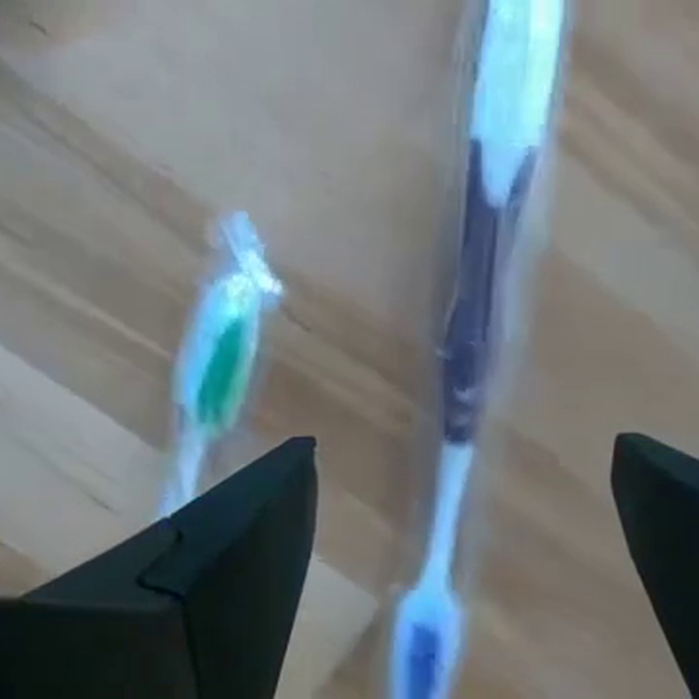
What two moves in the plane normal to the approach direction would put the TCP in line with the wrapped blue-handled toothbrush @ [466, 332], in inches?

left: 0.0 inches / up: 0.5 inches

How far in front of the end effector tip, along its axis, is the wrapped blue-handled toothbrush @ [466, 332], in inches?

1.1 inches

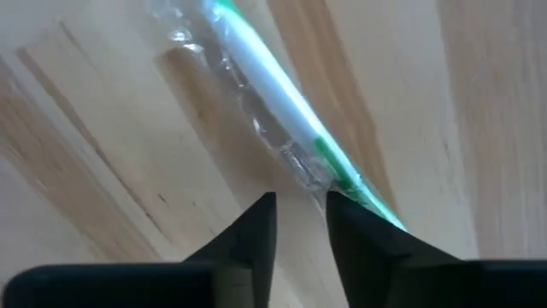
What two moves in the plane normal to the approach direction would put the TCP in line with the wrapped green-and-white toothbrush @ [282, 140], in inches?

left: 0.4 inches / up: 1.0 inches

